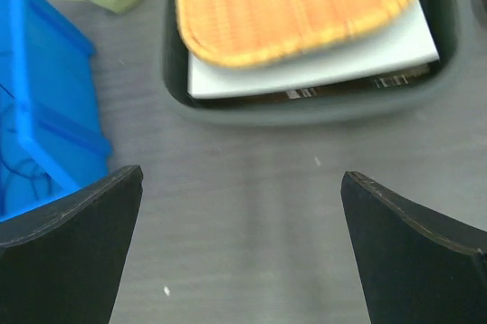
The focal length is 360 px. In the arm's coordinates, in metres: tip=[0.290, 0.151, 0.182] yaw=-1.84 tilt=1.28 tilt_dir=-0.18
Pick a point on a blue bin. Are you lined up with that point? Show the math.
Blue bin: pixel (33, 145)
Where the gripper would land, going straight down: (297, 231)
Error right in the picture ≈ -0.175 m
Error up in the picture ≈ 0.051 m
Picture right, in the arm's axes = (cos(yaw), sin(yaw)) = (cos(-1.84), sin(-1.84)) = (-0.266, -0.964)
Picture up, in the arm's axes = (-sin(yaw), cos(yaw)) = (0.964, -0.266)
Move = error right * picture right + error up * picture up = -0.175 * (-0.266, -0.964) + 0.051 * (0.964, -0.266) = (0.096, 0.155) m
New position = tip + move = (0.290, 0.151) + (0.096, 0.155) = (0.386, 0.306) m
Distance to move = sqrt(0.096^2 + 0.155^2) = 0.182 m
Lined up (within 0.02 m)? 0.182 >= 0.02, so no
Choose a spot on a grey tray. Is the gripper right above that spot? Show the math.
Grey tray: pixel (445, 2)
Where the gripper would land, going straight down: (297, 231)
Error right in the picture ≈ 0.133 m
Error up in the picture ≈ 0.164 m
Picture right, in the arm's axes = (cos(yaw), sin(yaw)) = (cos(-1.84), sin(-1.84)) = (-0.266, -0.964)
Picture up, in the arm's axes = (-sin(yaw), cos(yaw)) = (0.964, -0.266)
Move = error right * picture right + error up * picture up = 0.133 * (-0.266, -0.964) + 0.164 * (0.964, -0.266) = (0.123, -0.172) m
New position = tip + move = (0.290, 0.151) + (0.123, -0.172) = (0.413, -0.021) m
Distance to move = sqrt(0.123^2 + (-0.172)^2) = 0.211 m
Lined up (within 0.02 m)? 0.211 >= 0.02, so no
